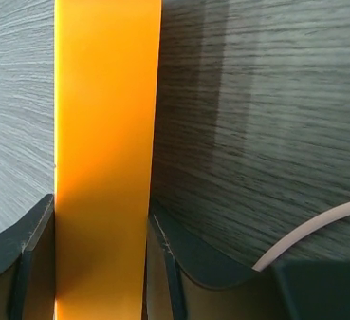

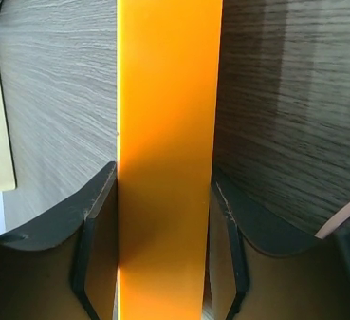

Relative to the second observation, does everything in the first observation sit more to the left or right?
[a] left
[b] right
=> a
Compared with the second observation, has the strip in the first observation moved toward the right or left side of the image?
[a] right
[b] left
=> b
